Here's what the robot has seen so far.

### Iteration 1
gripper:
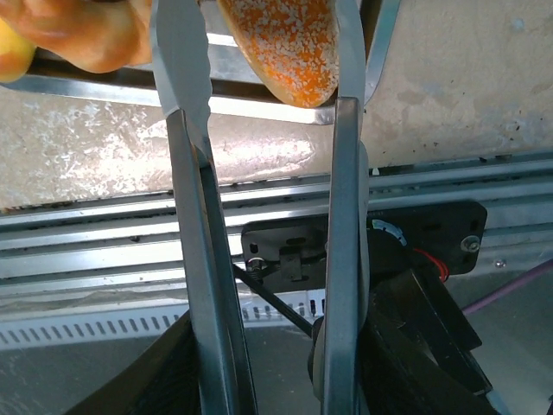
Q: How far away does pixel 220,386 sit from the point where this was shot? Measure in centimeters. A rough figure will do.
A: 7 cm
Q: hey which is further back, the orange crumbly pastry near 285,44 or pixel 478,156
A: Pixel 478,156
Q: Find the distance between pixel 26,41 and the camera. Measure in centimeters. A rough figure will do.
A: 19 cm

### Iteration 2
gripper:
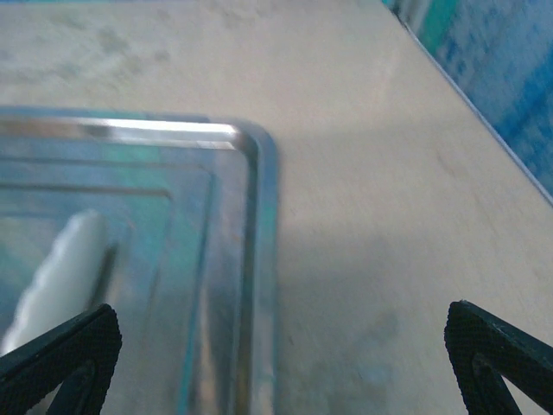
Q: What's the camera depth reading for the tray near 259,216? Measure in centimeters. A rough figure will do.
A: 21 cm
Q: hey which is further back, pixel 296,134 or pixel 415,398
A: Pixel 296,134
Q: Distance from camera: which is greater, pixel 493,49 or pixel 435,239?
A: Pixel 493,49
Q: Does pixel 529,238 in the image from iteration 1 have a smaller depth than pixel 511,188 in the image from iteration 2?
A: No
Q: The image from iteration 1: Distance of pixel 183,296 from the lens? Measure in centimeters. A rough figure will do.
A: 31 cm
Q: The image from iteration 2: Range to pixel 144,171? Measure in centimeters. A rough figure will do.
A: 23 cm
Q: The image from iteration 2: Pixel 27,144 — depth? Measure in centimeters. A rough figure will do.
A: 24 cm
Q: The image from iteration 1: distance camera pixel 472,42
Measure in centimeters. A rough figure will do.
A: 22 cm
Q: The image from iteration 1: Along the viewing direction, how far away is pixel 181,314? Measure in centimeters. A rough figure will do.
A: 33 cm
